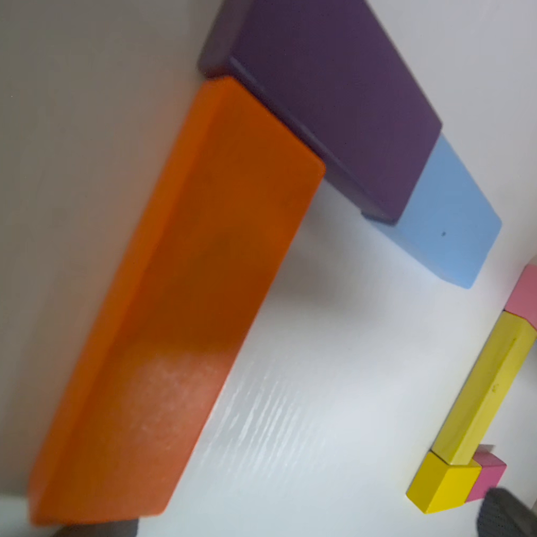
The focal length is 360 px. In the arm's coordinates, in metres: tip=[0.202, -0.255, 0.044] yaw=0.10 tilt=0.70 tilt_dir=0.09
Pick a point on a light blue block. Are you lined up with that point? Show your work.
Light blue block: at (445, 219)
Where the gripper would land, going straight down: (249, 435)
Offset right in the picture ~ 0.068 m
Offset up in the picture ~ 0.058 m
Picture right, in the arm's axes = (cos(yaw), sin(yaw)) = (cos(0.10), sin(0.10)) = (0.995, 0.100)
Picture up, in the arm's axes = (-sin(yaw), cos(yaw)) = (-0.100, 0.995)
Move = offset right * picture right + offset up * picture up = 0.068 * (0.995, 0.100) + 0.058 * (-0.100, 0.995) = (0.062, 0.065) m
Target = tip + move = (0.202, -0.255) + (0.062, 0.065) = (0.264, -0.190) m
Length of the move = sqrt(0.062**2 + 0.065**2) = 0.090 m
Lined up (within 0.02 m)? 0.090 >= 0.02, so no
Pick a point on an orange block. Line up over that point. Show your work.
Orange block: at (180, 317)
Where the gripper would land, going straight down: (249, 435)
Offset right in the picture ~ -0.018 m
Offset up in the picture ~ 0.052 m
Picture right, in the arm's axes = (cos(yaw), sin(yaw)) = (cos(0.10), sin(0.10)) = (0.995, 0.100)
Picture up, in the arm's axes = (-sin(yaw), cos(yaw)) = (-0.100, 0.995)
Move = offset right * picture right + offset up * picture up = -0.018 * (0.995, 0.100) + 0.052 * (-0.100, 0.995) = (-0.023, 0.050) m
Target = tip + move = (0.202, -0.255) + (-0.023, 0.050) = (0.179, -0.205) m
Length of the move = sqrt((-0.023)**2 + 0.050**2) = 0.055 m
Already lined up (within 0.02 m)? 0.055 >= 0.02, so no
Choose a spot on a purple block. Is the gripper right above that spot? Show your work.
Purple block: at (329, 92)
Where the gripper would land, going straight down: (249, 435)
Offset right in the picture ~ 0.019 m
Offset up in the picture ~ 0.092 m
Picture right, in the arm's axes = (cos(yaw), sin(yaw)) = (cos(0.10), sin(0.10)) = (0.995, 0.100)
Picture up, in the arm's axes = (-sin(yaw), cos(yaw)) = (-0.100, 0.995)
Move = offset right * picture right + offset up * picture up = 0.019 * (0.995, 0.100) + 0.092 * (-0.100, 0.995) = (0.010, 0.093) m
Target = tip + move = (0.202, -0.255) + (0.010, 0.093) = (0.212, -0.162) m
Length of the move = sqrt(0.010**2 + 0.093**2) = 0.094 m
Lined up (within 0.02 m)? 0.094 >= 0.02, so no
